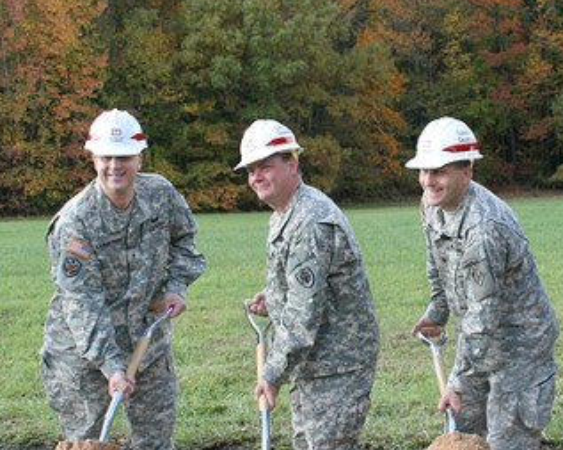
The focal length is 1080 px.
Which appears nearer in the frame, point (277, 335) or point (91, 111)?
point (277, 335)

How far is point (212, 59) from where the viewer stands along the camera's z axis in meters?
40.3

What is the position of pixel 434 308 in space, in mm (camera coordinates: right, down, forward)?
(786, 430, 5514)

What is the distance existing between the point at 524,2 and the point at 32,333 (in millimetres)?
38487

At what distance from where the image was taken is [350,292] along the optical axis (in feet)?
16.3

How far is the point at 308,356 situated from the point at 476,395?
2.77ft

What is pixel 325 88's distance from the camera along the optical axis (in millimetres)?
42414

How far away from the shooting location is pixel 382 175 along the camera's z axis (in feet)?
141

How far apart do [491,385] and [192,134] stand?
35.9 metres

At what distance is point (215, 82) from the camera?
3950cm

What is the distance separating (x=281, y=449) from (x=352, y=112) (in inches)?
1383

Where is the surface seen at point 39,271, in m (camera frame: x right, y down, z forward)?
(-3.81, 0.73, 17.39)

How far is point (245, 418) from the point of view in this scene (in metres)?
7.75

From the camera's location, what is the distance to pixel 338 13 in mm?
42788

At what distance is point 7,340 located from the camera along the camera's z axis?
446 inches

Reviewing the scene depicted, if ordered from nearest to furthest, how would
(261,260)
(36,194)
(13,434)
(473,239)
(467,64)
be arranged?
(473,239) → (13,434) → (261,260) → (36,194) → (467,64)

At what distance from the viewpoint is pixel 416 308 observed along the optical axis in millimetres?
12560

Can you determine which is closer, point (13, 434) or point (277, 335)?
point (277, 335)

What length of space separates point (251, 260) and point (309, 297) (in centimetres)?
1369

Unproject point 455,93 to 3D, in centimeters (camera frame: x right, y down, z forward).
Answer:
(727, -549, 4479)

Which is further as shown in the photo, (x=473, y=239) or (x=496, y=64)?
(x=496, y=64)

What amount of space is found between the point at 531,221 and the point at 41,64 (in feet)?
62.7

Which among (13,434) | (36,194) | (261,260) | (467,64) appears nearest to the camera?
(13,434)
